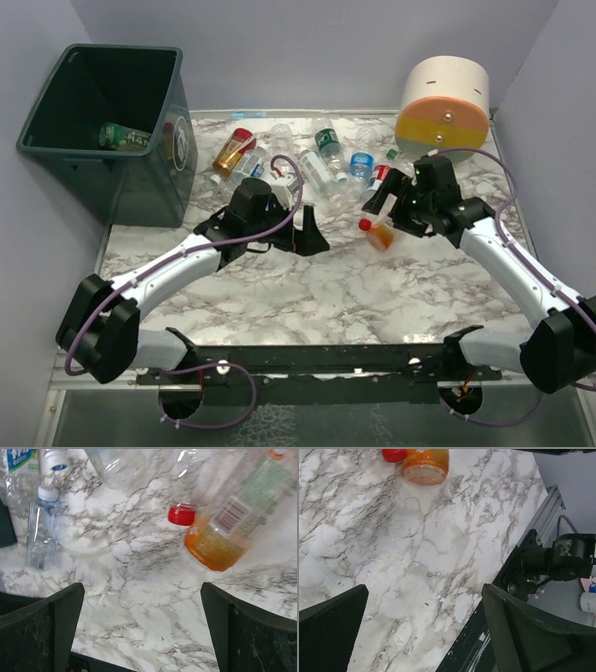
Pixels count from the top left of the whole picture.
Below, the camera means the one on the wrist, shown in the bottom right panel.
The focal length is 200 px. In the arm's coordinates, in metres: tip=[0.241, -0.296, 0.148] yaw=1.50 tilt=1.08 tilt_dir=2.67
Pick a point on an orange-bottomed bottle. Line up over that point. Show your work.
Orange-bottomed bottle: pixel (425, 465)
Where the gripper would land: (363, 583)
Error right in the image ≈ 0.057 m
Error up in the image ≈ 0.151 m
Image right, in the arm's axes = (cos(yaw), sin(yaw)) = (cos(1.50), sin(1.50)) = (0.071, 0.997)
Image up, in the arm's axes = (-sin(yaw), cos(yaw)) = (-0.997, 0.071)
Move = error right * image right + error up * image up = 0.057 * (0.071, 0.997) + 0.151 * (-0.997, 0.071) = (-0.146, 0.068) m
Goal = tip + move = (0.241, -0.296) + (-0.146, 0.068) = (0.095, -0.228) m
Distance to move = sqrt((-0.146)^2 + 0.068^2) = 0.161 m
Lined up before moving (within 0.02 m)? 0.161 >= 0.02, so no
